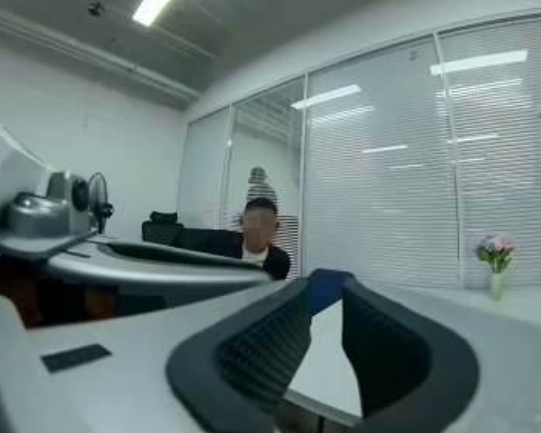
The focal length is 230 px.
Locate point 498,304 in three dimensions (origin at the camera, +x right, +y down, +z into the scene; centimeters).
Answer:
(92.7, 44.0, 69.2)

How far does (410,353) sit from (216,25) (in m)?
3.85

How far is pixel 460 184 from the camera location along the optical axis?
982mm

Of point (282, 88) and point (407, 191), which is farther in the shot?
point (282, 88)

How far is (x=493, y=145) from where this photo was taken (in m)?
0.83

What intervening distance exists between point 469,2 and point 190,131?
3.56 metres

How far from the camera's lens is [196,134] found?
3.12 meters

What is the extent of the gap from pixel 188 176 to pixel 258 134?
1412 millimetres

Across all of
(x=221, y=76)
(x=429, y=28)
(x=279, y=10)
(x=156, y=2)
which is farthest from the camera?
(x=221, y=76)

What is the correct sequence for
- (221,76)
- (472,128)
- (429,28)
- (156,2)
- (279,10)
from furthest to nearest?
(221,76) > (279,10) > (156,2) > (429,28) > (472,128)

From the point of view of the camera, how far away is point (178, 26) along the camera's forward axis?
269.9 cm

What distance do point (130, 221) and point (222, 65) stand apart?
7.893 ft

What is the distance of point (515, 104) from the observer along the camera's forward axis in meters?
0.70

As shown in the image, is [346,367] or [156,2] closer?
[346,367]

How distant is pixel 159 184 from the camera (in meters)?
3.22

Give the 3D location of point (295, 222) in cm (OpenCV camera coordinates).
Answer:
(18.9, 5.1, 181.8)

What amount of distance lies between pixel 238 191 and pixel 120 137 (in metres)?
1.92

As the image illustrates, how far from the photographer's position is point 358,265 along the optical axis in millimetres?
1438

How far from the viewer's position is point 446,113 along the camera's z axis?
3.291 feet

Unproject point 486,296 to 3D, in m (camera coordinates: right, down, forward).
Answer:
(0.971, 0.441, 0.800)

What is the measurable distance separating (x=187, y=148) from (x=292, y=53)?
2058 millimetres

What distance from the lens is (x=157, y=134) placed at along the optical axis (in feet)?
10.43
